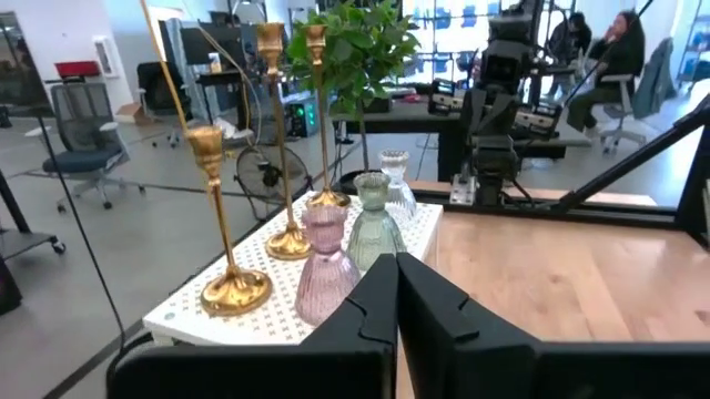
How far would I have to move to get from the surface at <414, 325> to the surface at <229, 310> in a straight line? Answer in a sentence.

I'd say 11.0 inches.

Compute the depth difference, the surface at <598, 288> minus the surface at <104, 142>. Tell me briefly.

-109.7 inches, approximately.

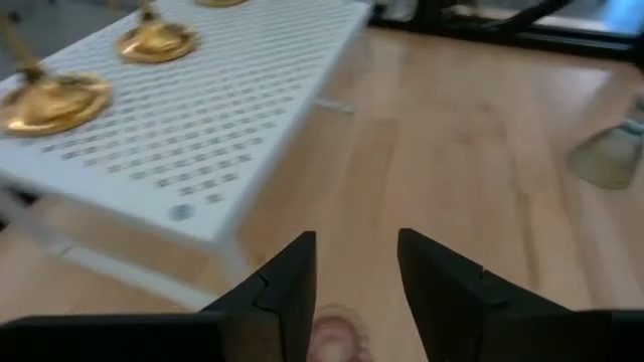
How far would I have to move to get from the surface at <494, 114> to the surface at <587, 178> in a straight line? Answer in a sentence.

I'd say 5.5 inches.

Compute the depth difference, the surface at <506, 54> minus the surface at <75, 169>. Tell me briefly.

15.3 inches, approximately.

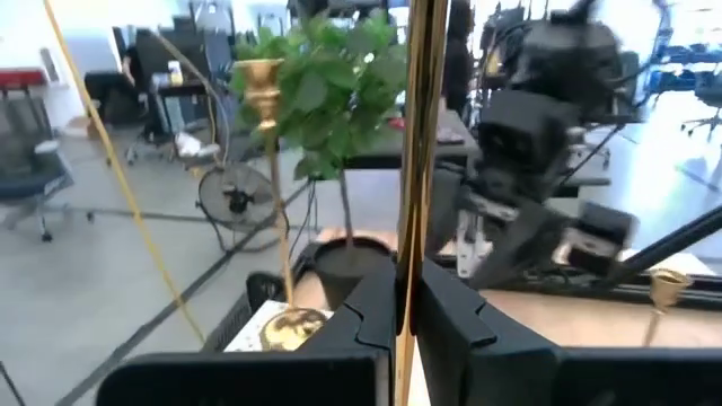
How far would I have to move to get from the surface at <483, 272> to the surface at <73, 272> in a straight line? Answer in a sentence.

I'd say 113.4 inches.

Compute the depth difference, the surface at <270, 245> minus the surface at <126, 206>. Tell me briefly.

-28.0 inches, approximately.

